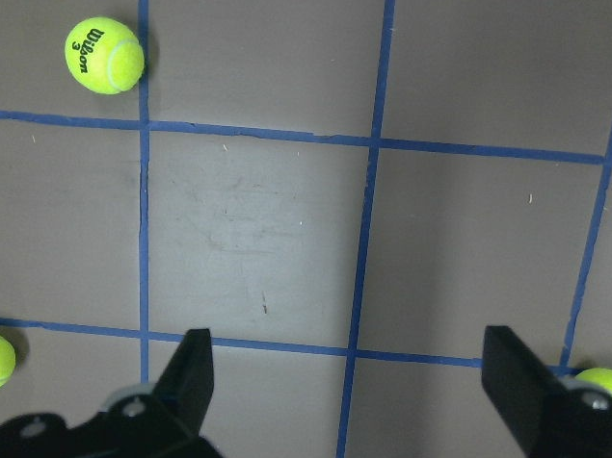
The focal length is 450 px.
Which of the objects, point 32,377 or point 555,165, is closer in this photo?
point 555,165

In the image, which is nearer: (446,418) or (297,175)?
(297,175)

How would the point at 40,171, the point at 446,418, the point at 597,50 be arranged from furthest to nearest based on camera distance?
the point at 446,418
the point at 40,171
the point at 597,50

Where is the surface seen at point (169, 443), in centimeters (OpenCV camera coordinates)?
(-2.5, 3.9, 8.3)

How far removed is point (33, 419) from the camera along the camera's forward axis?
9.4 cm

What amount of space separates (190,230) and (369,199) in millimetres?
196

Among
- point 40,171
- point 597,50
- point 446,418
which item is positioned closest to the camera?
point 597,50

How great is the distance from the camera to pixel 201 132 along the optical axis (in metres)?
0.466

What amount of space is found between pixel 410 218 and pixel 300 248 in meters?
0.122

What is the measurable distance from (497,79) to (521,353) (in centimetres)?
38.9

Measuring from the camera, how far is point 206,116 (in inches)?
18.19

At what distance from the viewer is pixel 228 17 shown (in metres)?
0.439

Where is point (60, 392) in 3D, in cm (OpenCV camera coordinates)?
(-29.6, 19.7, 54.6)

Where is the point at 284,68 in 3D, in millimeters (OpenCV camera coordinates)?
(-21, -159, 447)

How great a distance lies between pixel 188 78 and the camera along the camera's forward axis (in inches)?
17.87

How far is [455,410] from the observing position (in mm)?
526

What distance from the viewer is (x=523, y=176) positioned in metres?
0.460

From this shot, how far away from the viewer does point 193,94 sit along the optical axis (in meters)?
0.458

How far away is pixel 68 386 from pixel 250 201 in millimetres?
319

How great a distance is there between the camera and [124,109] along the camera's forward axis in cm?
46.4

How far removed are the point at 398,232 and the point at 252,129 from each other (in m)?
0.187

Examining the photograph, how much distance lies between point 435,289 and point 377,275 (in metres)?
0.066

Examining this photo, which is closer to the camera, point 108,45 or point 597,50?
point 108,45
